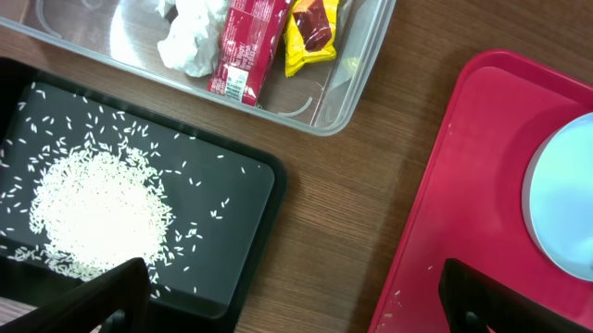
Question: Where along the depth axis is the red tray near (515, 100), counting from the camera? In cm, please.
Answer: 32.7

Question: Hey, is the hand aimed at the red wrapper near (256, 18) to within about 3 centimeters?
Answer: No.

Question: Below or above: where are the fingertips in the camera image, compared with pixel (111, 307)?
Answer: Above.

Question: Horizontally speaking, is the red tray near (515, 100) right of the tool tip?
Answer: Yes.

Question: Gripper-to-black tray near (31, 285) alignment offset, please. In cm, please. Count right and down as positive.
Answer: -24.3, 14.5

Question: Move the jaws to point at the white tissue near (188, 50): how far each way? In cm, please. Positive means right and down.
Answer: -8.6, -5.1

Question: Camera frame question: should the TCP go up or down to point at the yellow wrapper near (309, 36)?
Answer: up

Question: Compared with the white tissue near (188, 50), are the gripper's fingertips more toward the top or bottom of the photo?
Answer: Bottom.

